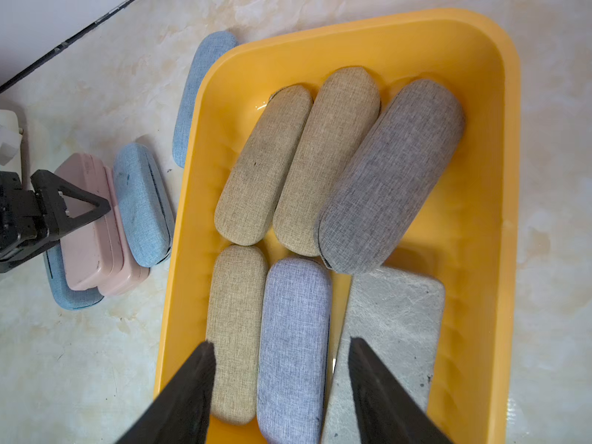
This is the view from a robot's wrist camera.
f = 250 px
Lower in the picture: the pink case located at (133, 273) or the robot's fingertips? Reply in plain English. In the picture, the robot's fingertips appear lower than the pink case located at (133, 273).
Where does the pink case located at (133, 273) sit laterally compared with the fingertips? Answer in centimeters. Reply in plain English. Lining my fingers up with the pink case located at (133, 273) takes a sideways move of 19.7 cm left.
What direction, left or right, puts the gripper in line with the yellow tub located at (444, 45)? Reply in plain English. To reach the yellow tub located at (444, 45), the hand has to go right.
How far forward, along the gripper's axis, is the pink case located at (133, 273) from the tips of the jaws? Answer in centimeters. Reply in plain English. Measured along the approach axis, the fingertips are short of the pink case located at (133, 273) by 19.5 cm.
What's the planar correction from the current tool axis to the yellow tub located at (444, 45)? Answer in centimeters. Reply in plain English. Aligning the claw with the yellow tub located at (444, 45) in the gripper's own frame takes 12.1 cm right and 11.1 cm up.
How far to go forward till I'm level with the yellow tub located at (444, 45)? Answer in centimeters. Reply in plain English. Measured along the approach axis, the fingertips are short of the yellow tub located at (444, 45) by 16.1 cm.
